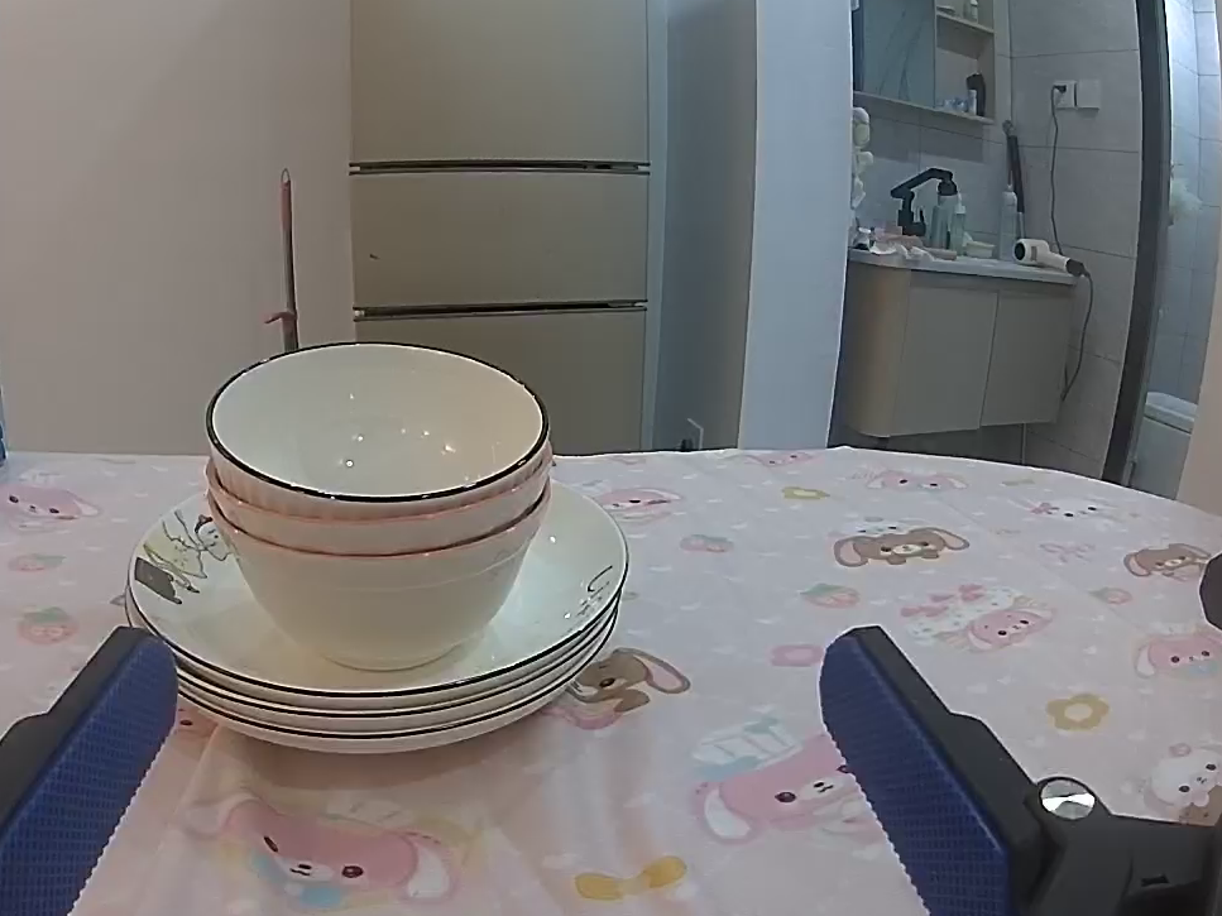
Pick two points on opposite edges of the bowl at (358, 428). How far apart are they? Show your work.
True size ≈ 11.5 cm
Opposite edges: (208, 440), (546, 419)
Size in the image = √((546 - 208)² + (440 - 419)²) = 339 px
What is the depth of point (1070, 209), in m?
1.78
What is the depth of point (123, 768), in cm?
8.5
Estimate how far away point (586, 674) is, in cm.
30.7
